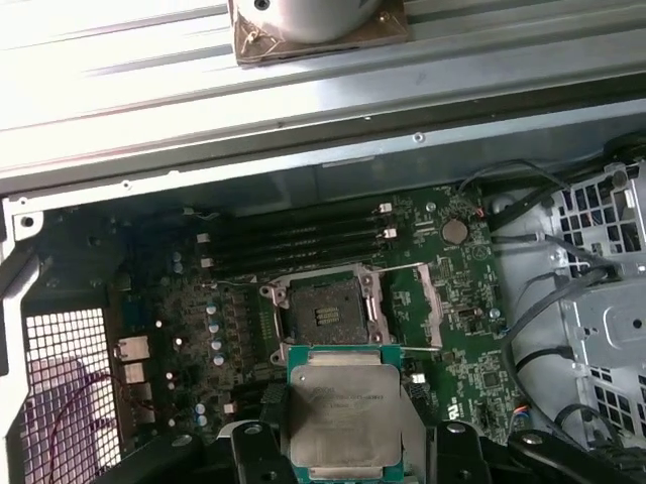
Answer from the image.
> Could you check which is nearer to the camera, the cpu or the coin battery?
the cpu
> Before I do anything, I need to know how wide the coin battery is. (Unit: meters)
0.021 metres
